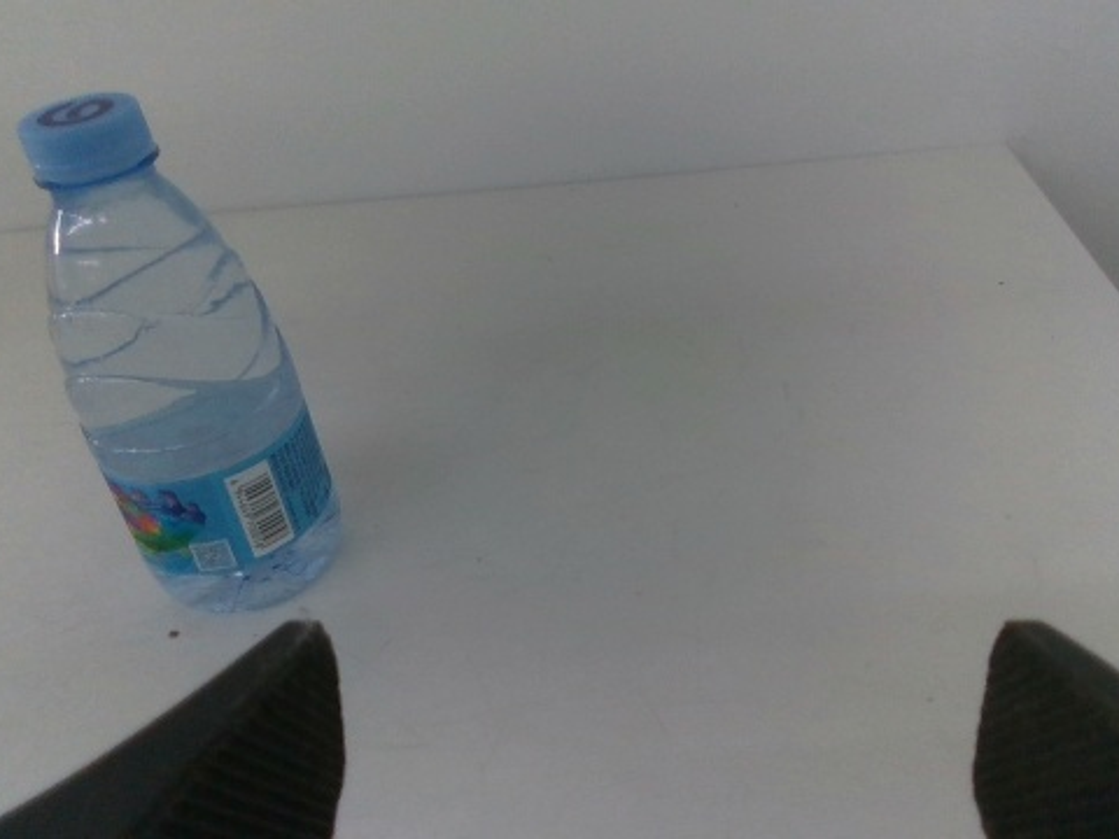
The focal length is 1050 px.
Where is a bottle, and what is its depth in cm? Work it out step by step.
Location: (180, 376)
Edge pixels: (66, 100), (272, 602)
Size in the image = √((272 − 66)² + (602 − 100)²) = 543 px
Physical size ≈ 16.5 cm
Distance = focal length × physical size ÷ size in the image = 1050 × 16.5 ÷ 543 = 31.9 cm
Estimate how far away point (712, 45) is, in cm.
58.0
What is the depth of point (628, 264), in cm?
53.4
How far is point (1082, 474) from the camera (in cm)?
37.1
